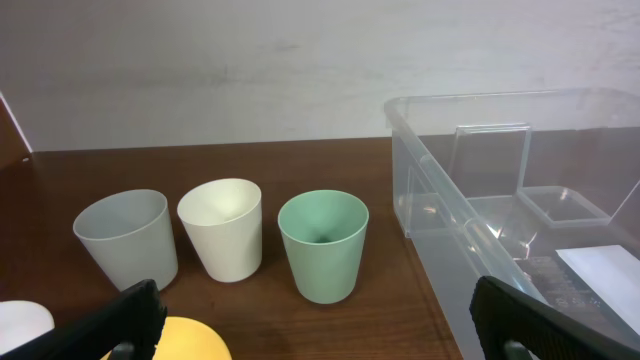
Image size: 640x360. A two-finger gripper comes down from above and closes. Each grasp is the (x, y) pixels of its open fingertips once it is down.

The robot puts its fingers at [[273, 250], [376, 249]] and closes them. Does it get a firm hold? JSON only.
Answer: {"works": true}

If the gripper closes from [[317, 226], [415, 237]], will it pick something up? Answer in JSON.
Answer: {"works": false, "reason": "slips"}

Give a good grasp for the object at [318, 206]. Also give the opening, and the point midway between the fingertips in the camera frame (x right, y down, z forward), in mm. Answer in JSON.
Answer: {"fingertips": [[274, 243], [375, 238]], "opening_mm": 90, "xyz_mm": [3, 54, 291]}

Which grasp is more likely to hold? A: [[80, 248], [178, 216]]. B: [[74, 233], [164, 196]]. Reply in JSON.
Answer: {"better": "A", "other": "slips"}

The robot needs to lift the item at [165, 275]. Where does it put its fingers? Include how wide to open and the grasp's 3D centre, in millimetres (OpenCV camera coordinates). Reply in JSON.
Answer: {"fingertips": [[78, 259], [180, 218]], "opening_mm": 90, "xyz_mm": [-178, 53, 305]}

